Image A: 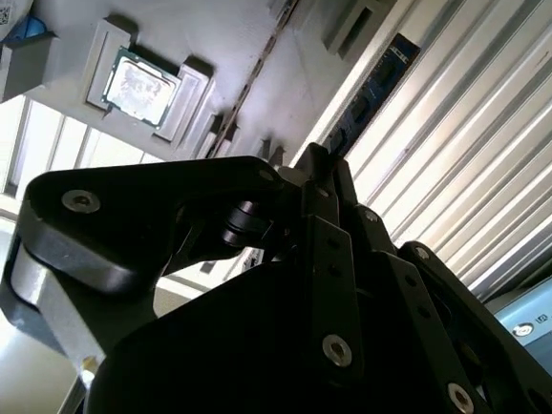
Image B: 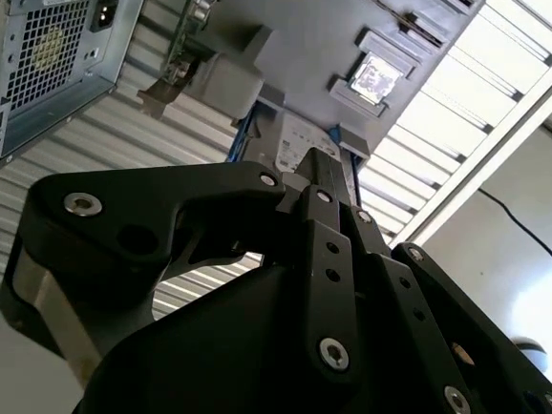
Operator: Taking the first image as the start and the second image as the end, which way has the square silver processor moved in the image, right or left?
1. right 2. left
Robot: 1
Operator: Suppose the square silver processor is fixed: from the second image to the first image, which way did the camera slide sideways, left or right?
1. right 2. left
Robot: 1
